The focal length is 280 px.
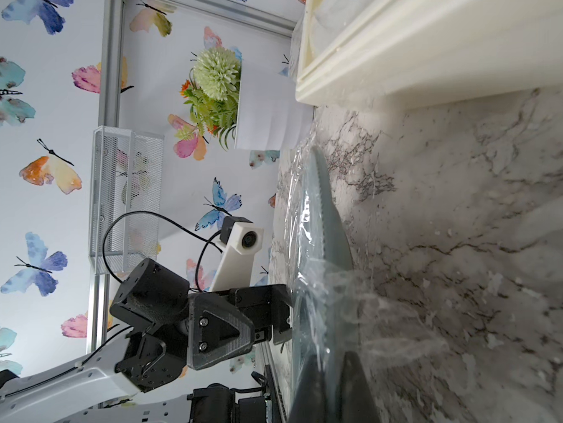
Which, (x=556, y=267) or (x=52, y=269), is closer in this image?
(x=556, y=267)

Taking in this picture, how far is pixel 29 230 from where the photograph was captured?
0.761m

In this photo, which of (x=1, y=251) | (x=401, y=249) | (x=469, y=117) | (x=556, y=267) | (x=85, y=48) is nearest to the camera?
(x=556, y=267)

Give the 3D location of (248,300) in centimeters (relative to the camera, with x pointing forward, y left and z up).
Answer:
(31.8, 3.4, -9.2)

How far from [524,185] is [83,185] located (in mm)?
866

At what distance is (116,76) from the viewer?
2.314ft

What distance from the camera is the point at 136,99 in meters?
0.738

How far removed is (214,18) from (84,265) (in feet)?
2.148

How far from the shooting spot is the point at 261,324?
0.332 meters

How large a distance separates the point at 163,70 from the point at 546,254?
812mm

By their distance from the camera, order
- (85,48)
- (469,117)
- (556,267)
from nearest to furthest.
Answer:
(556,267)
(469,117)
(85,48)

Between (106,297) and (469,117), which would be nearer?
(469,117)

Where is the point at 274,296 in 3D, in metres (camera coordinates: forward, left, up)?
(0.335, 0.005, -0.093)

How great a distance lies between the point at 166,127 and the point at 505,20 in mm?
786

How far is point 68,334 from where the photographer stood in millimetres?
806

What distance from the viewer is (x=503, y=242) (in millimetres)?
117

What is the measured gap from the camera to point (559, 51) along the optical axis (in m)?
0.072

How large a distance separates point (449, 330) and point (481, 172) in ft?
0.274

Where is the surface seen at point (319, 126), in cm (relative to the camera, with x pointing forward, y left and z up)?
(41.5, -5.9, 11.8)

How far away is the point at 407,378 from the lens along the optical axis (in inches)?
6.99

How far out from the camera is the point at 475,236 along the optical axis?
0.436 feet

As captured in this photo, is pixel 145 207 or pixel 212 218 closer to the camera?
pixel 145 207

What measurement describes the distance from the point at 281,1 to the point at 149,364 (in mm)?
703
